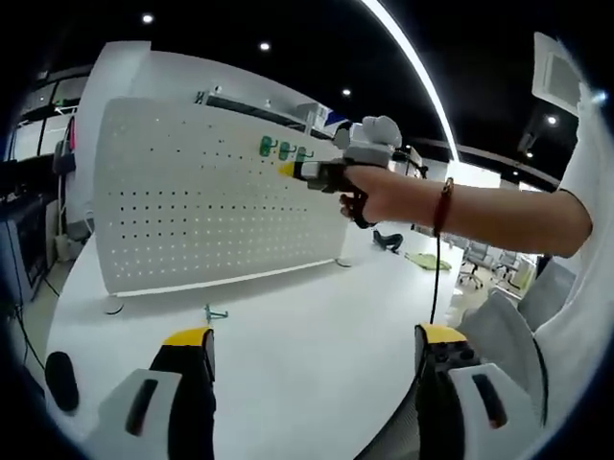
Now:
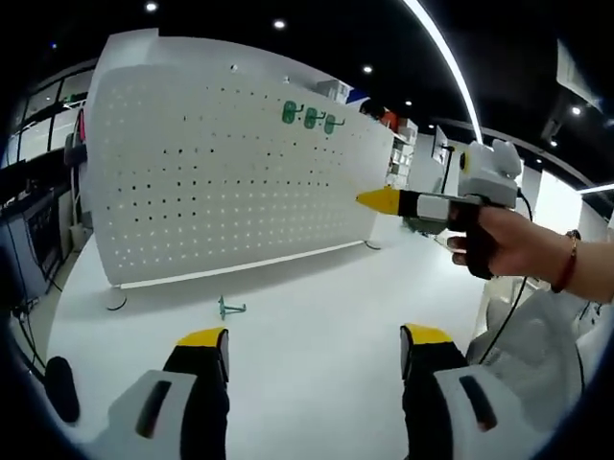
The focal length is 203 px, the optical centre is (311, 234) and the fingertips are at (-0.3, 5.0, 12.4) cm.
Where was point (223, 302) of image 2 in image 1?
[209, 309]
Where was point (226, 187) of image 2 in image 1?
[211, 211]
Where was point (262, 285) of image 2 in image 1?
[244, 296]
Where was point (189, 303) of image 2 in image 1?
[180, 310]
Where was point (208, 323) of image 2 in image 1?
[194, 325]
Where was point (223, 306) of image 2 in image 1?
[208, 312]
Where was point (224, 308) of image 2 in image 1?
[210, 313]
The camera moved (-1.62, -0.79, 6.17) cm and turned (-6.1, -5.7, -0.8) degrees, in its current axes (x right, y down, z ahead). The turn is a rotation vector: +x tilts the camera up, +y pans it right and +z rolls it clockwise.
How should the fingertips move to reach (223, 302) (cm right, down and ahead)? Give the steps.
Same point in image 1: (209, 309)
Lens distortion: too large to triangulate
Estimated depth ≈ 27.4 cm
Right of the camera ≈ -13.2 cm
Down from the camera ≈ 10.2 cm
Offset = (right, down, depth) - fingertips = (-13.2, 10.2, 27.4) - (-0.3, 5.0, 12.4) = (-12.9, 5.2, 15.0) cm
Is that point where the fingertips would close? no
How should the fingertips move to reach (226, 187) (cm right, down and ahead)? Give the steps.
Same point in image 1: (211, 211)
Lens distortion: small
With the camera's turn undone = (211, 211) rotated by (6.1, 5.7, 0.8) degrees = (234, 189)
Parallax in x = 234 - 226 = 8 px, too small to triangulate
Estimated depth ≈ 31.4 cm
Right of the camera ≈ -14.2 cm
Down from the camera ≈ -8.0 cm
Offset = (right, down, depth) - fingertips = (-14.2, -8.0, 31.4) - (-0.3, 5.0, 12.4) = (-13.9, -13.0, 19.0) cm
Is that point where the fingertips would close? no
